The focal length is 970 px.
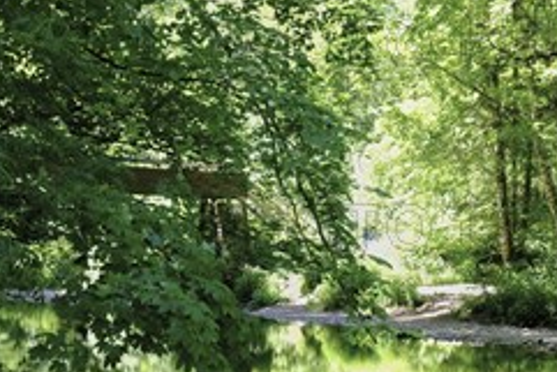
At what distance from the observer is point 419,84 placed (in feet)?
107

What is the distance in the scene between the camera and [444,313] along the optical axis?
31064 millimetres

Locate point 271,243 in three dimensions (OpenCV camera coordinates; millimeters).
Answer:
(-51, 472, 7967)

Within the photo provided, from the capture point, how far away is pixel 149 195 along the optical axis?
8327mm

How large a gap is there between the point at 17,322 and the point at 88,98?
20.9 meters

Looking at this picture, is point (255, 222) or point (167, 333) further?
point (255, 222)

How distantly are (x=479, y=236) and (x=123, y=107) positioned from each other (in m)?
30.6

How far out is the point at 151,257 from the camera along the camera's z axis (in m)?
6.66

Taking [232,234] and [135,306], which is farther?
[232,234]

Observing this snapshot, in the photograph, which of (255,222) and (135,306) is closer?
(135,306)

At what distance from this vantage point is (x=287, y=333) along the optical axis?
29055mm

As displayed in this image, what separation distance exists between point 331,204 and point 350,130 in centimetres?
62

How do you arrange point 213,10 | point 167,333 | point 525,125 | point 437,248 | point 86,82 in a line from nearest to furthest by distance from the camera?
1. point 167,333
2. point 86,82
3. point 213,10
4. point 525,125
5. point 437,248

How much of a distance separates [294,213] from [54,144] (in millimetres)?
1924

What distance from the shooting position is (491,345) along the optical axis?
2287 cm

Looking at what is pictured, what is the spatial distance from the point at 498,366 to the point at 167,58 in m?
12.4

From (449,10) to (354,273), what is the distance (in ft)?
58.9

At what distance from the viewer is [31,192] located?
6.91 meters

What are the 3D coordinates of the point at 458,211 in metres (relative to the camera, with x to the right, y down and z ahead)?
(7.28, 0.99, 38.93)

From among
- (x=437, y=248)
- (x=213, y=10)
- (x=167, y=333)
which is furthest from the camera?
(x=437, y=248)

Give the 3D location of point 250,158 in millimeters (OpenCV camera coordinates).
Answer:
(-221, -226, 8416)

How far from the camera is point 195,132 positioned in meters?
8.83

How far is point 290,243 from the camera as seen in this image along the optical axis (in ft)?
25.9
